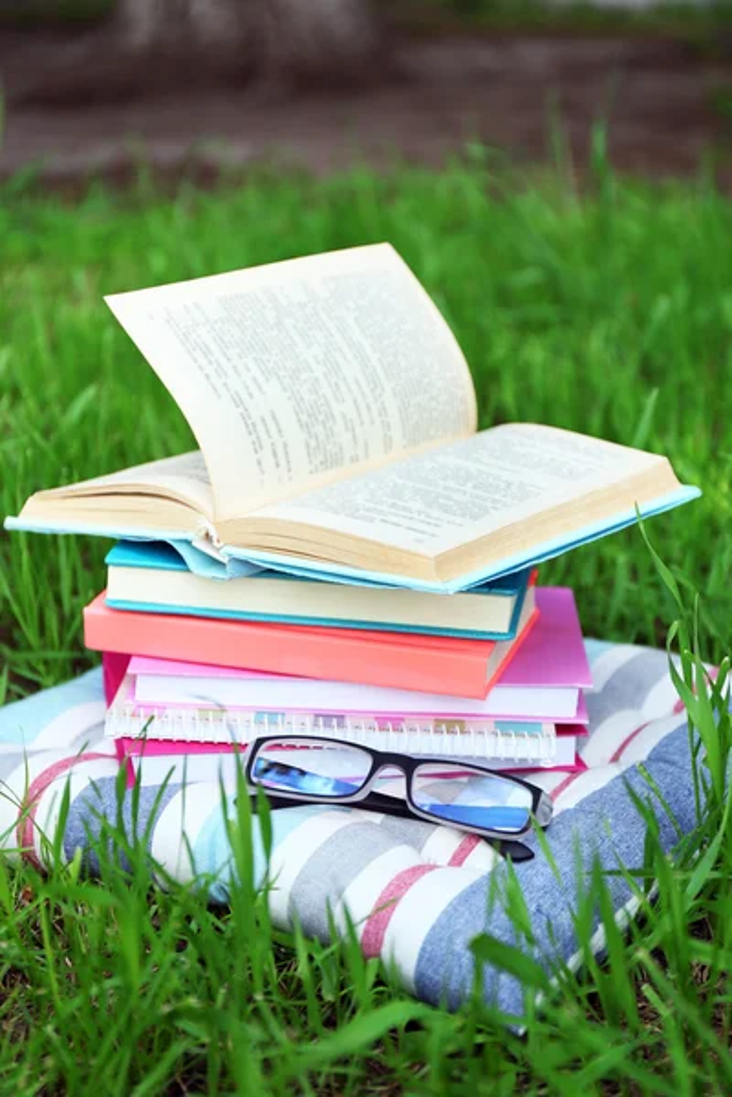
If I drew a straight line from the spiral notebook at (339, 726) to the pink book at (507, 701), how long would it be?
Answer:
Around 75 millimetres, point to point.
What's the camera depth reading for the orange book at (312, 648)?
Answer:
Somewhere near 907 millimetres.
If I'm looking through this camera, how far away is the pink book at (507, 701)?
Answer:
The depth is 912 millimetres.
